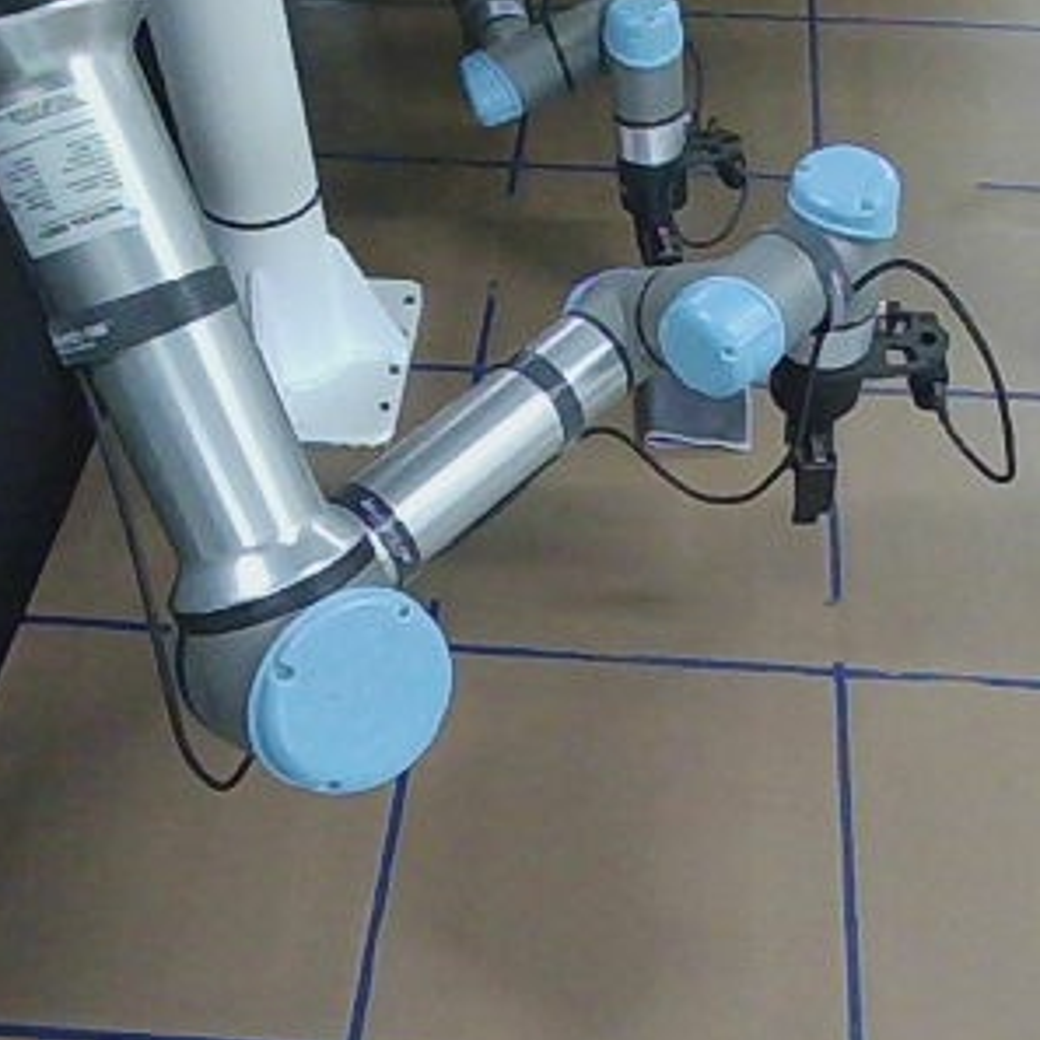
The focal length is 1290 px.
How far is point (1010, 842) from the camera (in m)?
1.134
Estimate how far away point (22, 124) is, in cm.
58.1
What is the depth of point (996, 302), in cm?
156.3
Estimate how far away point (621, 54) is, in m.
1.294
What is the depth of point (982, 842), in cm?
113.4
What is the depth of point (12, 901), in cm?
109.7
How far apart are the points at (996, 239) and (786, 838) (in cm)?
92.0
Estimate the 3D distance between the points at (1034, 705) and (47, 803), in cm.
90.7
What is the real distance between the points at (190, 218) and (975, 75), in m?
1.574
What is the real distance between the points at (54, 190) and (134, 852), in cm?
66.6
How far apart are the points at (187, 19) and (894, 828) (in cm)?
92.6
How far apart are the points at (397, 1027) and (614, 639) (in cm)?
43.1
